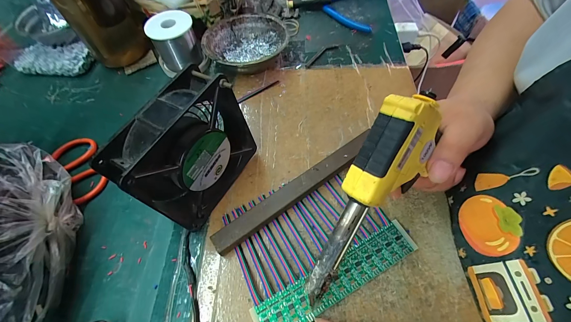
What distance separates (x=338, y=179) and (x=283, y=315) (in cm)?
14.9

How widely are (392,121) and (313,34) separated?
0.321 metres

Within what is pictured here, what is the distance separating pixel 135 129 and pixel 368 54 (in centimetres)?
35.4

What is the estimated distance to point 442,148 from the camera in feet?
0.678

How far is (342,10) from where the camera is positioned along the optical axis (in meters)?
0.476

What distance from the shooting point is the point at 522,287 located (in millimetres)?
196

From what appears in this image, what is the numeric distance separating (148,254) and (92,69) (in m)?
0.346

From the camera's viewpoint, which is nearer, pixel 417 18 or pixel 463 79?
pixel 463 79

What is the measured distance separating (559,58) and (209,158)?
0.302m

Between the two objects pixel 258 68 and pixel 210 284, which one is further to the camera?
pixel 258 68

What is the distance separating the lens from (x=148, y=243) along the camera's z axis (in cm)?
27.3

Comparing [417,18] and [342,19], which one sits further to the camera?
[417,18]

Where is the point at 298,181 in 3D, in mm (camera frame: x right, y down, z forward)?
(14, 22, 281)

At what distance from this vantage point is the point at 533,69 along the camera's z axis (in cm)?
23.0

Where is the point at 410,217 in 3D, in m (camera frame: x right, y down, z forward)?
(0.131, 0.059, 0.272)

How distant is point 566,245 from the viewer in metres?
0.178

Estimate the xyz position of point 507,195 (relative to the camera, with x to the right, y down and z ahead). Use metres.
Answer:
(0.180, 0.028, 0.211)

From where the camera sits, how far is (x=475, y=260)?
22.6cm

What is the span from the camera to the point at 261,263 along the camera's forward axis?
0.836ft

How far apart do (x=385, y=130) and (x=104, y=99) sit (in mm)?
408

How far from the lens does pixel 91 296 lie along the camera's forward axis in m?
0.251

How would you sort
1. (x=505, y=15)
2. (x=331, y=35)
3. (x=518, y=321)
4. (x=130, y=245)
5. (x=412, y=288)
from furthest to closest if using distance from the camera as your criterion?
1. (x=331, y=35)
2. (x=505, y=15)
3. (x=130, y=245)
4. (x=412, y=288)
5. (x=518, y=321)

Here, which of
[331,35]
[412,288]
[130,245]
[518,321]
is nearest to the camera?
[518,321]
